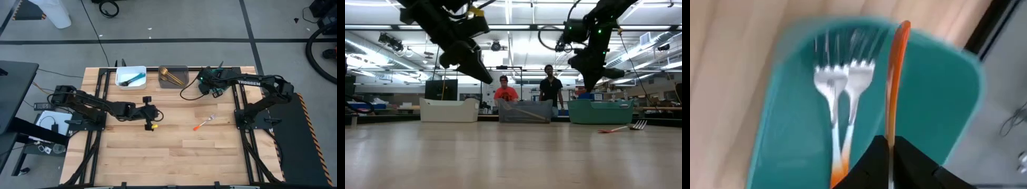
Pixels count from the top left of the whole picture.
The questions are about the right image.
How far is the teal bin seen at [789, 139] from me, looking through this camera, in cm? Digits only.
21.2
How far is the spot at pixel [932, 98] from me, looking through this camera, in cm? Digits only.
20.4
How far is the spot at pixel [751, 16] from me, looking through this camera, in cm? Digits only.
15.8
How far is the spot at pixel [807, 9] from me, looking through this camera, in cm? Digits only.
17.1
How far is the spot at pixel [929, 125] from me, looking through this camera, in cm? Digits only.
20.7
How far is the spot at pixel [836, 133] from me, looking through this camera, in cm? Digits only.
22.0
